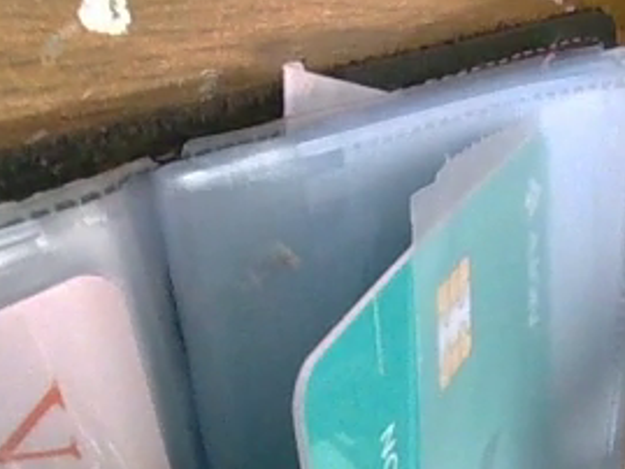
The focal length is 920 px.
How much more remote from the camera is the surface at (289,351) than the surface at (19,444)? Tell me briefly. by 0.9 inches
which of the surface at (279,261) and the surface at (616,5) does the camera see from farther away
Answer in a sentence. The surface at (616,5) lies farther out.
Need depth of the surface at (177,96) from the camera. Tell me briefly. Roughly 3.1 inches from the viewpoint.
If you stretched a string from the surface at (279,261) straight to the surface at (217,40), how long would it be? Tell me briefly. About 0.8 inches.
How much distance separates the camera from the surface at (217,40)? Tell me briefly. Around 3.3 inches.
Estimate depth: the surface at (370,219). Answer in a sentence. That's 3.6 inches.
Judging from the image, how far is the surface at (19,444) from the surface at (370,219)? Tell me briefly. Just about 1.7 inches.
